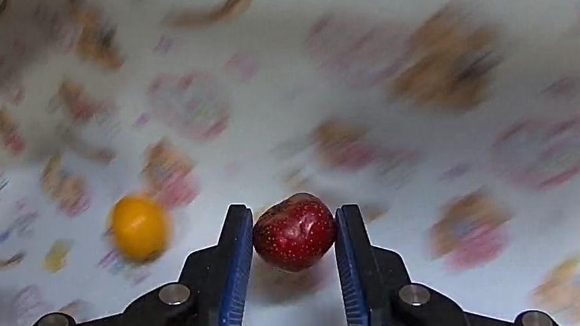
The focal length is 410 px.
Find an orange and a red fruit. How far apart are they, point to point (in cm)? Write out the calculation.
Orange: at (136, 219), depth ~ 15.5 cm
Red fruit: at (294, 231), depth ~ 11.4 cm
Gap in the image plane ~ 6.6 cm
Depth gap = 15.5 - 11.4 = 4.1 cm
Distance = sqrt(gap in the image plane**2 + depth gap**2) = sqrt(6.6**2 + 4.1**2) = 7.8 cm
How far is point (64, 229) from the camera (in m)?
0.182
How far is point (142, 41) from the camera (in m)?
0.135
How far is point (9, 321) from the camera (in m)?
0.140
